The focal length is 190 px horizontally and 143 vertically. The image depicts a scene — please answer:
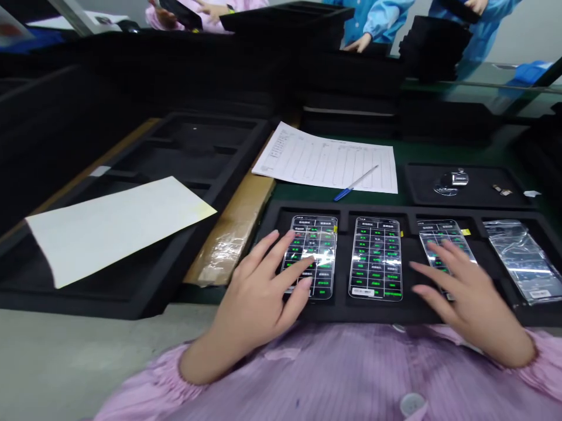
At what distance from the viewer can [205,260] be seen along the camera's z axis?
0.317 m

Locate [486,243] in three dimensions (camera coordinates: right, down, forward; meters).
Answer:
(0.340, 0.075, 0.228)

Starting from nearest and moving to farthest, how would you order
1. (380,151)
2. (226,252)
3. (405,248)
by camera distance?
(405,248), (226,252), (380,151)

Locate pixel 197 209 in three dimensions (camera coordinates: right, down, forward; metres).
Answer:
(-0.118, -0.003, 0.332)

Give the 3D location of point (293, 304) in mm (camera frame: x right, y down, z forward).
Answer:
(13, 125, 192)

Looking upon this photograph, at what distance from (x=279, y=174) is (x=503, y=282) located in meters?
0.435

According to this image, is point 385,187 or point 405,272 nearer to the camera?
point 405,272

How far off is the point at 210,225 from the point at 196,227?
0.080 feet

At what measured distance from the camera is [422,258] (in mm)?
236

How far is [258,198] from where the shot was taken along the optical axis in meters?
0.368

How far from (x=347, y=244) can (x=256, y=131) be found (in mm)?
366

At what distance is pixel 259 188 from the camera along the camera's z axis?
38.0 cm

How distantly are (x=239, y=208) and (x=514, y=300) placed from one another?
448mm

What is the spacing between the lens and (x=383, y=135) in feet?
1.406

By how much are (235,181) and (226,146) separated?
0.106 meters

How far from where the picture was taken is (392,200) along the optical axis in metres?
0.332

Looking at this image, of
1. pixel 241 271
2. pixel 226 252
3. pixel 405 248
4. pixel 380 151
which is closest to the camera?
pixel 241 271

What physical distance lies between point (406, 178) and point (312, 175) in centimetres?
20.0

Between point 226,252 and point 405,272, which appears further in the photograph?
point 226,252

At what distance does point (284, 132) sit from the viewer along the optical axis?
456 mm

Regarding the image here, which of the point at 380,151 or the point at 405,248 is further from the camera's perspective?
the point at 380,151

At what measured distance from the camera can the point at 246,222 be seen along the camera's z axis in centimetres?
34.1

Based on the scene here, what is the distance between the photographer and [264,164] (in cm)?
39.7
